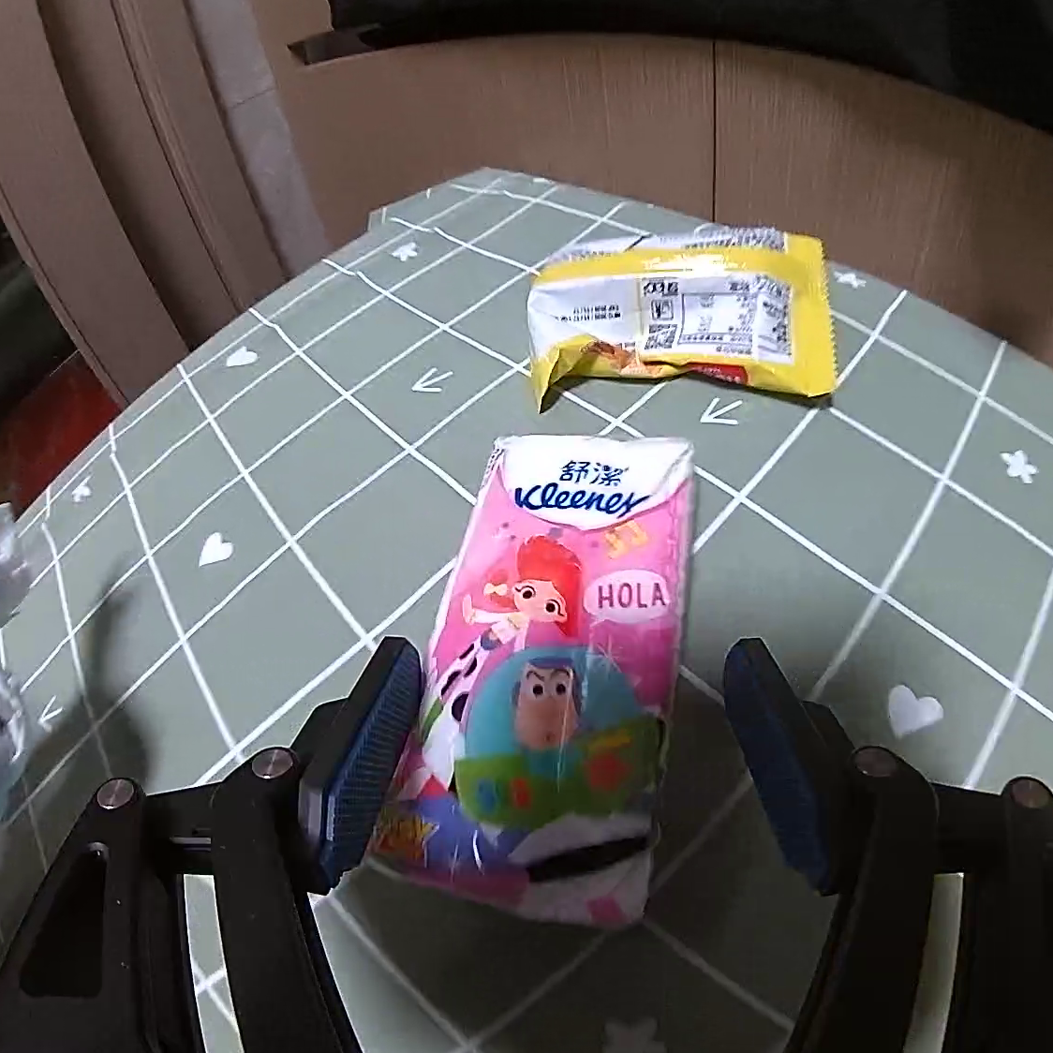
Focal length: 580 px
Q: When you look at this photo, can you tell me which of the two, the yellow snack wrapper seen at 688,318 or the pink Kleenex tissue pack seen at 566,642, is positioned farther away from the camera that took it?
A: The yellow snack wrapper is the more distant one.
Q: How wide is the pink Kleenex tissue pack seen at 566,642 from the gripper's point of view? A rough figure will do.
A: It measures about 5 cm.
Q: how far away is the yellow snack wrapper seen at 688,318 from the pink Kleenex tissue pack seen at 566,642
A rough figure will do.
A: About 12 cm.
